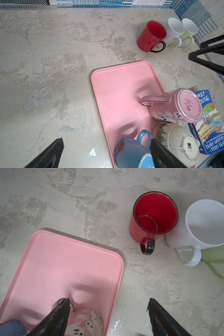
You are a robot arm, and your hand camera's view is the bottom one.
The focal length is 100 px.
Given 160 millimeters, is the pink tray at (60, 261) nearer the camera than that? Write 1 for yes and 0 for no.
0

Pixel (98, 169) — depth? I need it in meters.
0.322 meters.

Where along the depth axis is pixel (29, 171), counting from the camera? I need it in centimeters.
32.8 centimeters.

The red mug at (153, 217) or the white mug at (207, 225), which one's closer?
The white mug.

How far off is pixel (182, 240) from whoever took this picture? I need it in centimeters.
20.4 centimeters.

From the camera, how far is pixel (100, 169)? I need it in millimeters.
322 millimeters.

